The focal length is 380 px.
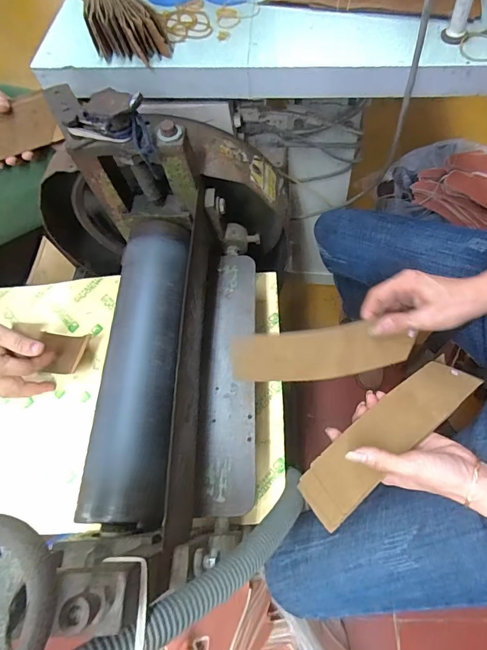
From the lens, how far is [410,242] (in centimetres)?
52.0

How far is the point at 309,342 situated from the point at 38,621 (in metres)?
0.270

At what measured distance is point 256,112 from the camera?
0.504m

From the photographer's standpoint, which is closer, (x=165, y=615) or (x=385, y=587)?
(x=165, y=615)

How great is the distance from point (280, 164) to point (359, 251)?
8.54 inches

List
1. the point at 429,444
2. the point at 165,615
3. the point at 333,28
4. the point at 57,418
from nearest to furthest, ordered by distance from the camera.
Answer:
1. the point at 165,615
2. the point at 429,444
3. the point at 333,28
4. the point at 57,418

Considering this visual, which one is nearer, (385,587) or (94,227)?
(385,587)

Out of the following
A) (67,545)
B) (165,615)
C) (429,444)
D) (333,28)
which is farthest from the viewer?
(333,28)

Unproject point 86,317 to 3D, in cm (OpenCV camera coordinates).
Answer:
(-22.8, -1.5, 60.3)

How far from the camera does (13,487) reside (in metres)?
0.538

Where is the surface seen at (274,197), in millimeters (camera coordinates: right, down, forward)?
(44, -173, 502)

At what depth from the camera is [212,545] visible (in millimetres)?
381

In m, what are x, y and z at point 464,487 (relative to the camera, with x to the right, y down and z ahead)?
(0.203, 0.146, 0.342)

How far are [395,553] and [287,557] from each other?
0.122 meters

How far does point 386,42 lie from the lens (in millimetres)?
432

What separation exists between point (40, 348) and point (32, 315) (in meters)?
0.134

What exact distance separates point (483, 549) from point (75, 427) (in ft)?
1.603

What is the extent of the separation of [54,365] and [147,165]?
1.053 ft

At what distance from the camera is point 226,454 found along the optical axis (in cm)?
41.8

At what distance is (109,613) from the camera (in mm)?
232

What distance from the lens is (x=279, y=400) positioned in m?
0.509

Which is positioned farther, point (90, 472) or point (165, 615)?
point (90, 472)

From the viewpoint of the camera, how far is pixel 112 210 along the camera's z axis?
46.0cm
